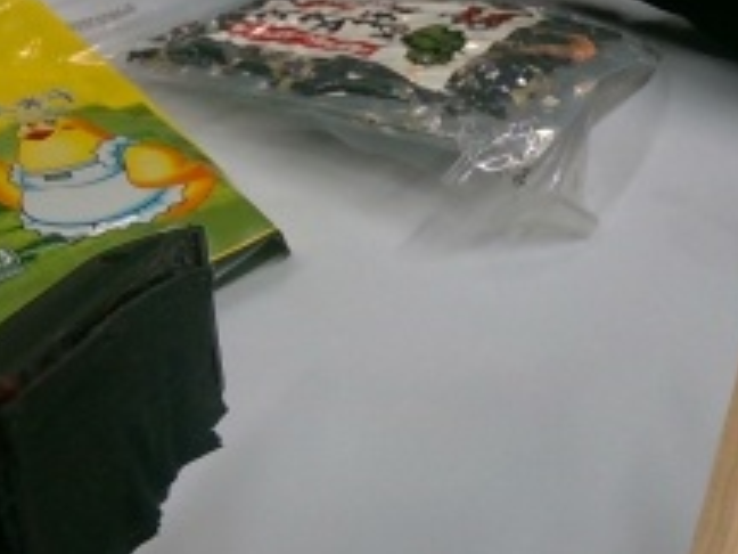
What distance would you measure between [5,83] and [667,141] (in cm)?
25.9

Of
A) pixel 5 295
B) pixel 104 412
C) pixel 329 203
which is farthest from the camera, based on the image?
pixel 329 203

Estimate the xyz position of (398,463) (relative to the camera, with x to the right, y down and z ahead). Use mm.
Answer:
(8, 44, 178)

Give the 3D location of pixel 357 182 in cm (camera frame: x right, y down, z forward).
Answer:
(-0.3, -3.4, 26.8)

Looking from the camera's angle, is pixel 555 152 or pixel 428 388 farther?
pixel 555 152

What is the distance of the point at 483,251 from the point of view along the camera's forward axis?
0.782 ft

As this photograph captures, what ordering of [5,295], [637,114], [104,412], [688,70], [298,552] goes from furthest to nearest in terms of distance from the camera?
[688,70], [637,114], [5,295], [298,552], [104,412]

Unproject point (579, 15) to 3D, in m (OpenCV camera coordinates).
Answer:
(0.121, -0.151, 0.406)

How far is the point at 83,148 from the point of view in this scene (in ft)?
0.811

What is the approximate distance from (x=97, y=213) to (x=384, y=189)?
0.306 ft

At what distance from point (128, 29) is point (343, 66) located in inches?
5.22

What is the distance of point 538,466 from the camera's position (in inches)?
6.93

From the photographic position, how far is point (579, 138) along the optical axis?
0.967 feet

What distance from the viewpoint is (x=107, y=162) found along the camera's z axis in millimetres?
241

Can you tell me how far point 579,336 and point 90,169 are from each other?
0.154 metres

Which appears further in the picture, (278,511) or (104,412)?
(278,511)

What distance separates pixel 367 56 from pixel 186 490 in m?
0.192

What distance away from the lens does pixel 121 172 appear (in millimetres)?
237

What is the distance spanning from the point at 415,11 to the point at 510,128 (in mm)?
101

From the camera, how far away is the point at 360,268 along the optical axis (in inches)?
9.16

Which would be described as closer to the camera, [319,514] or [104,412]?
[104,412]

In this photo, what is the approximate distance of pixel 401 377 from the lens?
0.198 m

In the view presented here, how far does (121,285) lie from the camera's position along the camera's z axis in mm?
76
